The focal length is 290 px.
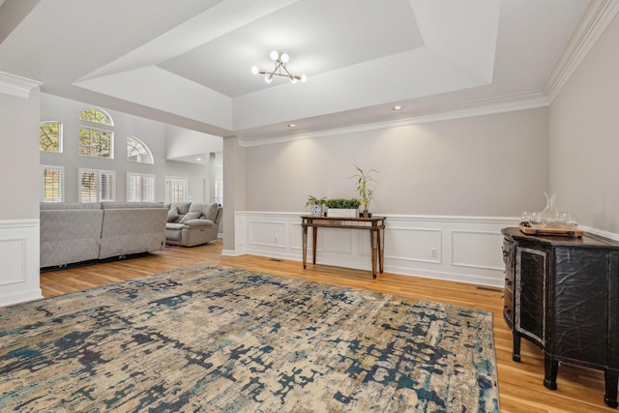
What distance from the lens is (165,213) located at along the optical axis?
5.86 m

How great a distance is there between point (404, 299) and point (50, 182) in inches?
404

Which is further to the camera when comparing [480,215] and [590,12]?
[480,215]

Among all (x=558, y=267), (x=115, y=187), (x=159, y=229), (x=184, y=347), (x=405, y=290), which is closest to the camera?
(x=558, y=267)

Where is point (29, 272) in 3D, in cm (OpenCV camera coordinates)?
(-307, 72, 317)

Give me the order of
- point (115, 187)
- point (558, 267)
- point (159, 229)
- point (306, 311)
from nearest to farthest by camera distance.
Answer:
point (558, 267) → point (306, 311) → point (159, 229) → point (115, 187)

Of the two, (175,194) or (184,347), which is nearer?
(184,347)

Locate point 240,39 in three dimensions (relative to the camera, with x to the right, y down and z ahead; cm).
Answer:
(-78, -188, 324)

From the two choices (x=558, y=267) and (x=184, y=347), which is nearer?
(x=558, y=267)

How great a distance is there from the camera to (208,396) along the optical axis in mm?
1554

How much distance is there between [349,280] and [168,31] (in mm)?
3410

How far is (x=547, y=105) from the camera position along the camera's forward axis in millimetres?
3414

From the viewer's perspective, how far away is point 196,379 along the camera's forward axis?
170 centimetres

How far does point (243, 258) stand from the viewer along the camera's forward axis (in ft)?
17.7

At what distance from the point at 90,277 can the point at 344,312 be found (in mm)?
3687

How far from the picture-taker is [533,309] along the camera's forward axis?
6.09ft

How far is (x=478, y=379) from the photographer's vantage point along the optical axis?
171cm

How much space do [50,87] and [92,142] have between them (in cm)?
747

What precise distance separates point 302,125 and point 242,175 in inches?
70.6

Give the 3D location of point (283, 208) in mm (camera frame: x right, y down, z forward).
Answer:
(-486, 37, 5465)

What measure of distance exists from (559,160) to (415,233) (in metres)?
1.83

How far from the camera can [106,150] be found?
9.77 m

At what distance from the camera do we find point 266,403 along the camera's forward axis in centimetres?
149
